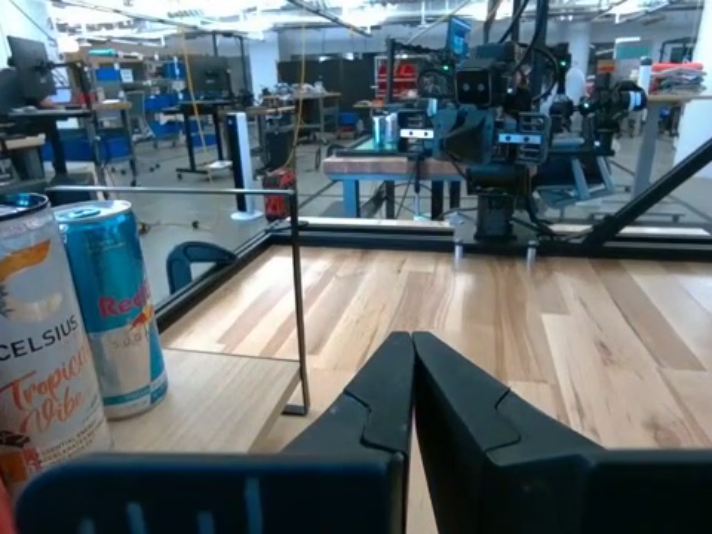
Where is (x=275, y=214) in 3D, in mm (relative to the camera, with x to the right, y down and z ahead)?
(-719, -470, 4319)

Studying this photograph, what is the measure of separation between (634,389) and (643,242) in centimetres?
39.1

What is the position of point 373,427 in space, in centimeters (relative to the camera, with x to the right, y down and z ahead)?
(0.2, 2.1, 6.3)

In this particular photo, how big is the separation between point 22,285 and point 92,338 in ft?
0.314

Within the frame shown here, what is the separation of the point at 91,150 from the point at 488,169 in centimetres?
449.2

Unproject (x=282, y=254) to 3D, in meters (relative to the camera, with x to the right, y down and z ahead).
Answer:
(-0.118, -0.020, 0.778)

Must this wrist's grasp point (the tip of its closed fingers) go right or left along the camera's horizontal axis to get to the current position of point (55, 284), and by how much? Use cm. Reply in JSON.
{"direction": "left", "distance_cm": 14.8}

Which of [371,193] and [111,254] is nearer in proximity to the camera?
[111,254]

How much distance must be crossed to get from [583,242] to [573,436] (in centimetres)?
72.3

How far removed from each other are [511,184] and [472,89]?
0.590 ft

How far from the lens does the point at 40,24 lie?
4.309 m

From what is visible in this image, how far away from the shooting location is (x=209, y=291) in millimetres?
636

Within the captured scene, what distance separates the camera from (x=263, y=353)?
1.592 feet

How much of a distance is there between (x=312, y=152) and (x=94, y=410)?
4.759 metres

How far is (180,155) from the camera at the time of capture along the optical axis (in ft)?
16.818

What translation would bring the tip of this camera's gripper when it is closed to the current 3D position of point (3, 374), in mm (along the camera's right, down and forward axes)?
(-165, 26, 99)

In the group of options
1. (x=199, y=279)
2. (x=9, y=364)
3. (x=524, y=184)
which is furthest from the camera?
(x=524, y=184)

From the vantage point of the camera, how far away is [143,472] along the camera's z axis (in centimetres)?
3.5

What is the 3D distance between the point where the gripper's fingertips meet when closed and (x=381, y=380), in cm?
3.2

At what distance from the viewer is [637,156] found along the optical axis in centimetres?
388.7

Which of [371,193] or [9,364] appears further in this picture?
[371,193]

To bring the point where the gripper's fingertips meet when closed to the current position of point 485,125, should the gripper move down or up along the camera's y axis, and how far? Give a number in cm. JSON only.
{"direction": "up", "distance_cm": 18.3}

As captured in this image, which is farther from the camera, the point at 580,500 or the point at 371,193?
the point at 371,193

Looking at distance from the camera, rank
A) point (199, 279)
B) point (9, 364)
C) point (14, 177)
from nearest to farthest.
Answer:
point (9, 364), point (199, 279), point (14, 177)

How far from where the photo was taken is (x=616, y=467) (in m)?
0.034

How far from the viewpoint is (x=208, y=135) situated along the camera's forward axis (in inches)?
200.61

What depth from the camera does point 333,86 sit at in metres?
4.640
